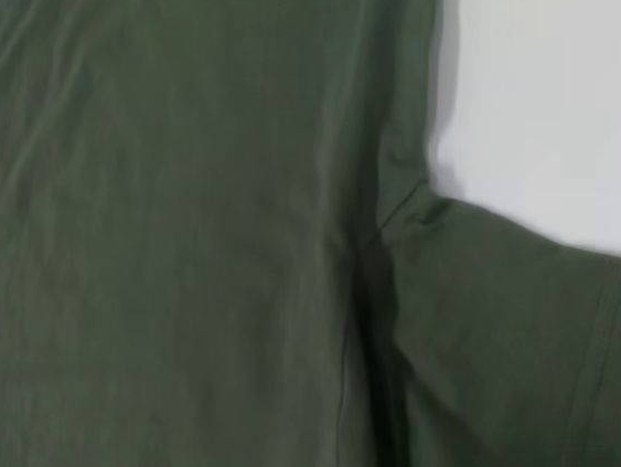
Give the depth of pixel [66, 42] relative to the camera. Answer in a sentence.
The z-distance from the camera to pixel [66, 42] is 395 millimeters.
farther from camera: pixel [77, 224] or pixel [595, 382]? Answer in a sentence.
Of the pair pixel [77, 224] and pixel [595, 382], the one farther out is pixel [77, 224].
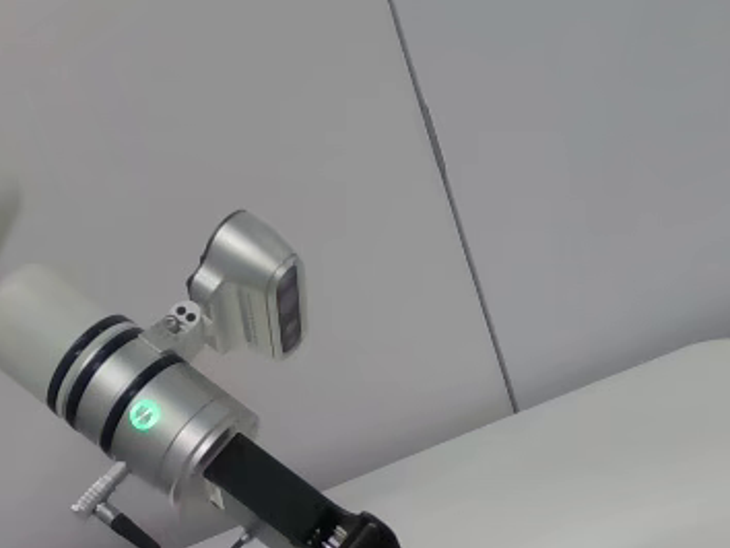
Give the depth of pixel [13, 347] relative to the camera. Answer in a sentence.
The z-distance from the camera to pixel [13, 347] is 564 millimeters.
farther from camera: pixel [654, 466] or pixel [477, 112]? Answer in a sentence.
Of the pair pixel [654, 466] and pixel [477, 112], the one farther out is pixel [477, 112].
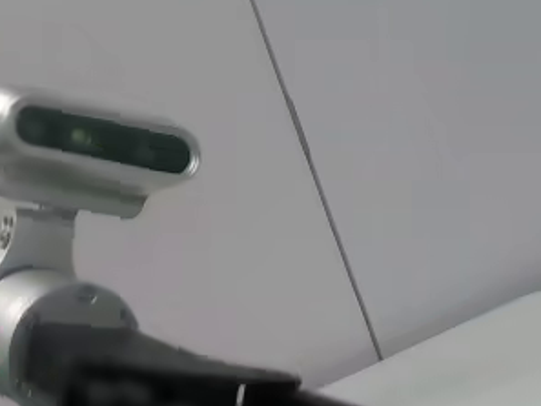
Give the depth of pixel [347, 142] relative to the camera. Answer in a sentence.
The z-distance from the camera to pixel [347, 142] is 908 millimeters.
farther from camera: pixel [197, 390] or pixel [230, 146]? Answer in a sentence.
Of the pair pixel [197, 390] and pixel [230, 146], the one farther out is pixel [230, 146].
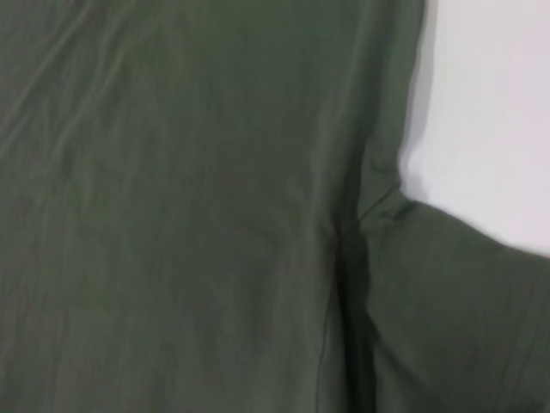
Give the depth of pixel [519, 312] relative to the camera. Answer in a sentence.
The z-distance from the camera to pixel [519, 312] is 207 millimeters.
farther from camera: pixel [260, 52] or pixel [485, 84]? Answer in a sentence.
Of the pair pixel [260, 52] and pixel [485, 84], the one farther out is pixel [260, 52].
